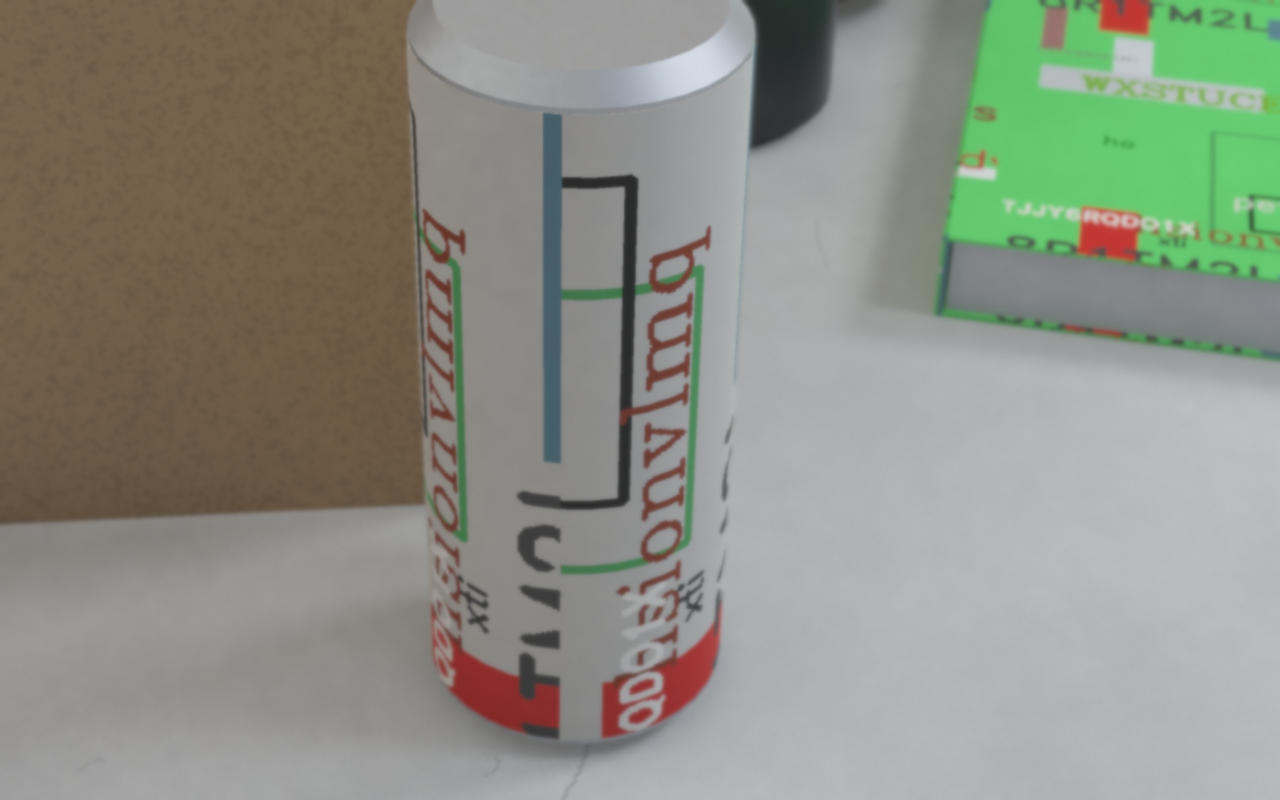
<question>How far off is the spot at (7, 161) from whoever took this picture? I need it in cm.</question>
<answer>It's about 40.1 cm away.</answer>
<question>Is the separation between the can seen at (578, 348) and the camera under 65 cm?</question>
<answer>yes</answer>
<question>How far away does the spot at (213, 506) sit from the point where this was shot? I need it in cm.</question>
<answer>That's 45.1 cm.</answer>
